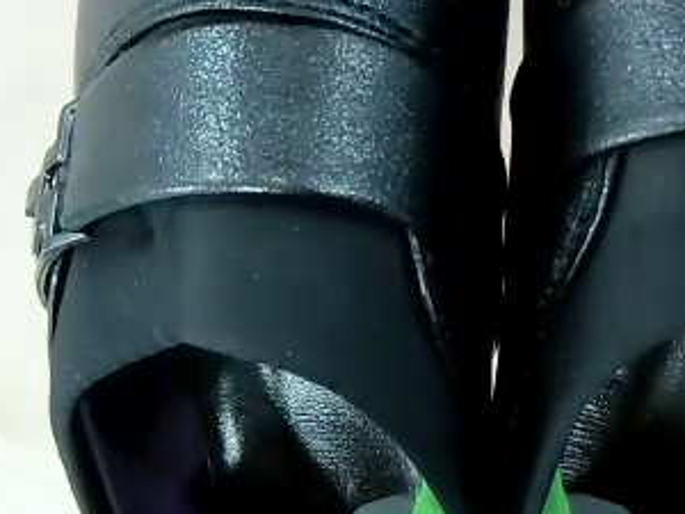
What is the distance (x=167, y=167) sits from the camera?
0.09 m

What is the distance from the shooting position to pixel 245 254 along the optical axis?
90 mm

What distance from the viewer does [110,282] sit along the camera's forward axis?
97mm

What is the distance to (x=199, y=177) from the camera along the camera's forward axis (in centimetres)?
9.2

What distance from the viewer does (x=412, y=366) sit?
9.3 cm

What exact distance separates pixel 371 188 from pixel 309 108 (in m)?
0.01

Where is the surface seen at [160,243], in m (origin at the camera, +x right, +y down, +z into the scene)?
(-0.021, -0.001, 0.093)

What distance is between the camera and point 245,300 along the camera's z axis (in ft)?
0.29

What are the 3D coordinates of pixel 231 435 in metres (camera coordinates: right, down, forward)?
(-0.019, 0.030, 0.136)

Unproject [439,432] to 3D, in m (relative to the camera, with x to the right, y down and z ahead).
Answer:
(0.011, 0.021, 0.094)

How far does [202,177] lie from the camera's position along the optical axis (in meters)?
0.09

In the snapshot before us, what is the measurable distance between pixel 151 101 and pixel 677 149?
0.201 feet

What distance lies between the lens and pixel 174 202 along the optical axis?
9.4cm

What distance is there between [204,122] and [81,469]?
5.3 cm

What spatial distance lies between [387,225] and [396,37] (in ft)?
0.08

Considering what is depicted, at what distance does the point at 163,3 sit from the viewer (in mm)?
101

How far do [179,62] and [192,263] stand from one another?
2.5 centimetres
